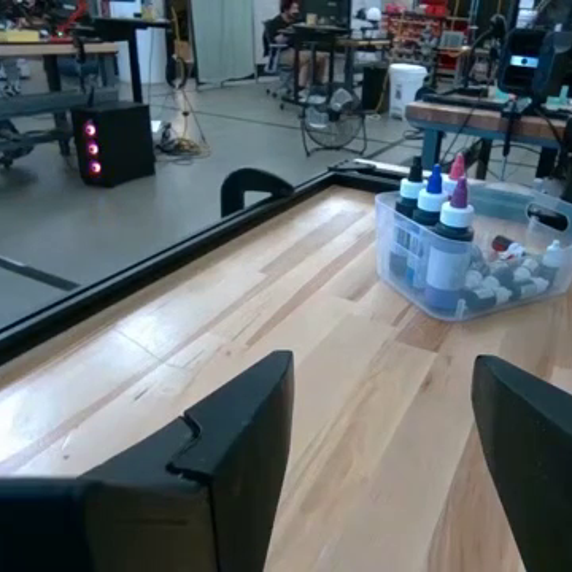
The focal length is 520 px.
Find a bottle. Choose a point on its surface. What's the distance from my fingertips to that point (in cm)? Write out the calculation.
Where the fingertips would meet: pixel (394, 380), depth ≈ 11.0 cm
Bottle: pixel (450, 253), depth ≈ 44.5 cm
Ahead = object depth - fingertip depth = 44.5 - 11.0 = 33.5 cm
Right of the fingertips ≈ 7.9 cm
Down from the fingertips ≈ -5.1 cm
Distance = √(ahead² + right² + down²) = √(33.5² + 7.9² + (-5.1)²) = 34.8 cm
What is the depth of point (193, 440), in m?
0.068
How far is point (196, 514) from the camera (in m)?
0.056
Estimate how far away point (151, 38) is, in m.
4.152
